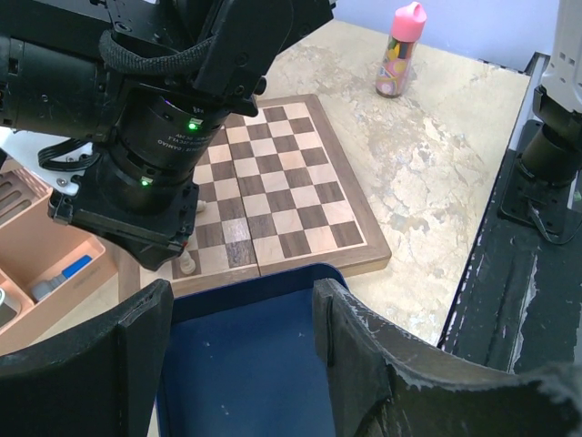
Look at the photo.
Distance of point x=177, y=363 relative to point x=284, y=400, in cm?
10.5 centimeters
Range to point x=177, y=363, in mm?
364 millimeters
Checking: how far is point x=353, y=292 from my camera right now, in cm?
42.2 centimeters
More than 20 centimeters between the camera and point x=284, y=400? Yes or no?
Yes
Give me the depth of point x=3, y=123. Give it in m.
0.170 meters
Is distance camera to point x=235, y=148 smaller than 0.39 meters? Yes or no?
No
